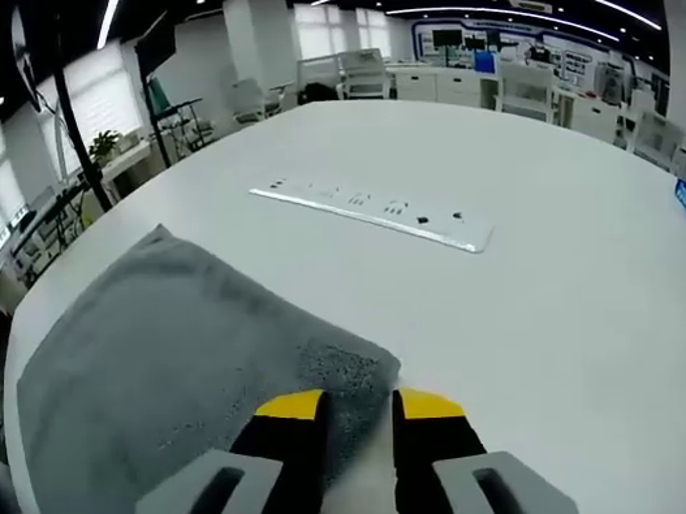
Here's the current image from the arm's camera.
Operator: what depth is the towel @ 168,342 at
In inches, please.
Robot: 6.6 in
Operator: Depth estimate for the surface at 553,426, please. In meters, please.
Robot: 0.091 m
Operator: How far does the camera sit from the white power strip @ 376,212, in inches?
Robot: 10.2 in
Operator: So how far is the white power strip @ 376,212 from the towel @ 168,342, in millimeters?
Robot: 214 mm
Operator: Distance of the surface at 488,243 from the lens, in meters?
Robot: 0.204 m
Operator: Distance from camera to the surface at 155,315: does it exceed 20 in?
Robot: No
